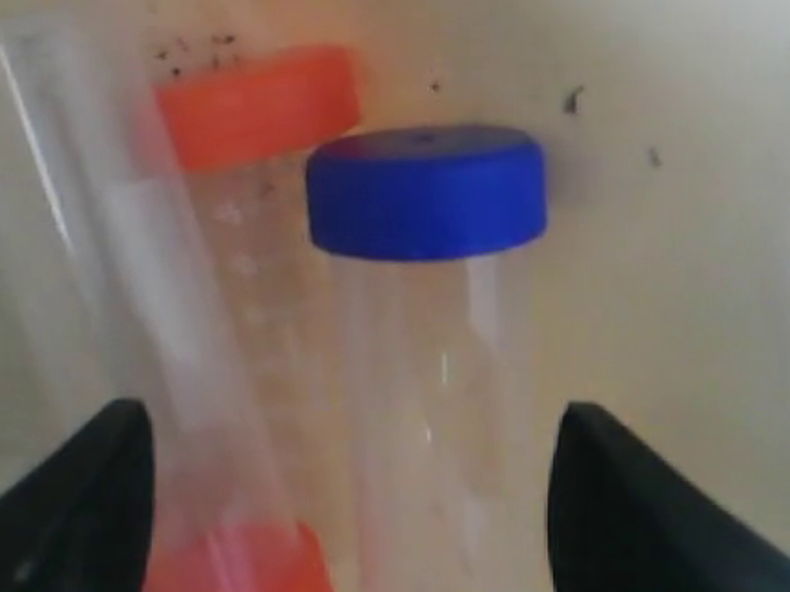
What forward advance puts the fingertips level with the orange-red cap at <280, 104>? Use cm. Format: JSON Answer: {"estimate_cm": 3.1}
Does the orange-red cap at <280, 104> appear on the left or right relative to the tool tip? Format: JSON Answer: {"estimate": "left"}
